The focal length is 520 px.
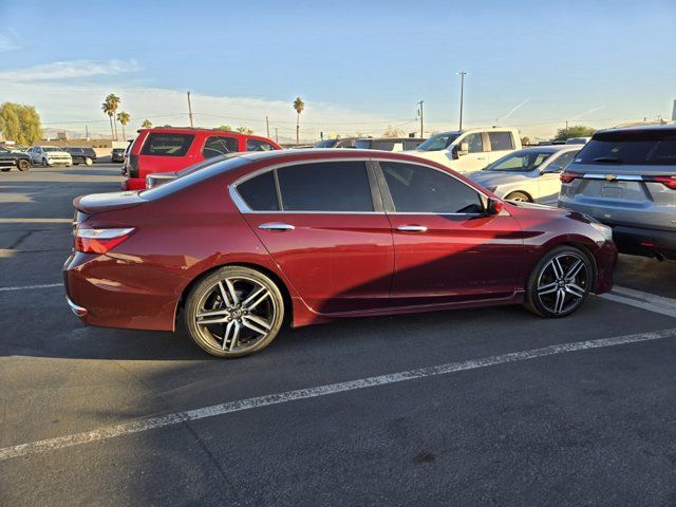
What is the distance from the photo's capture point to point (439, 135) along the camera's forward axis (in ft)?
48.5

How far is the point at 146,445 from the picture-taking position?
2893 mm

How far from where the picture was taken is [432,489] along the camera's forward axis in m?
2.50

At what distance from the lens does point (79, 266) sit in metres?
3.73

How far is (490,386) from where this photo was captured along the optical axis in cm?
355

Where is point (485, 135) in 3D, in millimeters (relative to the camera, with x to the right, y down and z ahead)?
(4045, -3233, 14188)

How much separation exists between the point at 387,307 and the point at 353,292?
369mm

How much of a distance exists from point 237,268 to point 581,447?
255 centimetres

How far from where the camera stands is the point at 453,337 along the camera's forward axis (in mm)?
4465

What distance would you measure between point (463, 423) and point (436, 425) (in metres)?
0.16

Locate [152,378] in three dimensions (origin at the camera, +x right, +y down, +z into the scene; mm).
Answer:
(-1334, 901, 3719)

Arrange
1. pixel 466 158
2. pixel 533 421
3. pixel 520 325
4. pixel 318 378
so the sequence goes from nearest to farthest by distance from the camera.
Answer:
pixel 533 421
pixel 318 378
pixel 520 325
pixel 466 158

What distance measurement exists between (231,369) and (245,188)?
1.39 m

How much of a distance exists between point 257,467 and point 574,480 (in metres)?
1.59

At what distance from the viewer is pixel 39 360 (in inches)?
157

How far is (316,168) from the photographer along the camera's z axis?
4.29m

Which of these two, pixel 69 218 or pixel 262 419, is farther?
pixel 69 218

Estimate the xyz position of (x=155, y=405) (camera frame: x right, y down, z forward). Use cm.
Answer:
(-118, 98, 335)

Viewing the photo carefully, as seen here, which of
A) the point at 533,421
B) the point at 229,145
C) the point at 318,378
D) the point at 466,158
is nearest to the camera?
the point at 533,421

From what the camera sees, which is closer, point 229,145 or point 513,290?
point 513,290

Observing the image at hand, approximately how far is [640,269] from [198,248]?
19.8 ft

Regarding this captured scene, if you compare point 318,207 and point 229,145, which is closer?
point 318,207

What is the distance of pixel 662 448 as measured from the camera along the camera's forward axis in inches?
110
